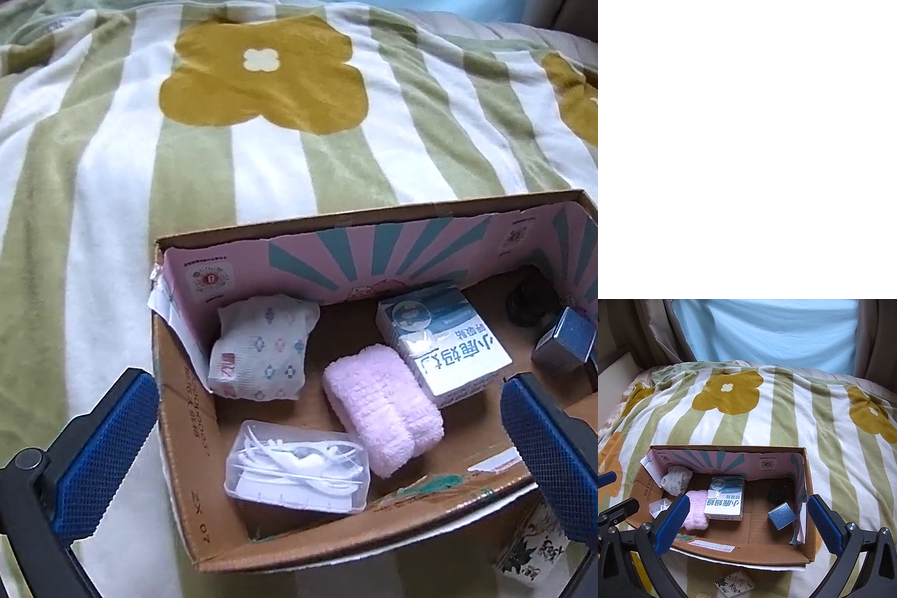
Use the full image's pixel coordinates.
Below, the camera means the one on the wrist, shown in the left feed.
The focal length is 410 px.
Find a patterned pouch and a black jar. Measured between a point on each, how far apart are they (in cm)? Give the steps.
Patterned pouch: at (262, 346), depth ≈ 24.0 cm
Black jar: at (525, 303), depth ≈ 31.1 cm
Offset in the image plane ≈ 20.3 cm
Depth offset = 31.1 - 24.0 = 7.1 cm
Straight-line distance = √(offset in the image plane² + depth offset²) = √(20.3² + 7.1²) = 21.5 cm
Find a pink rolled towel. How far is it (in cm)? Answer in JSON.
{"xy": [384, 411], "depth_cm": 23.2}
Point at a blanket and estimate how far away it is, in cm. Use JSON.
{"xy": [65, 197], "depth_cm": 27.6}
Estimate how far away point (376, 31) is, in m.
0.534
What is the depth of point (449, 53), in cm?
54.5
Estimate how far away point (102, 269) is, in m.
0.265
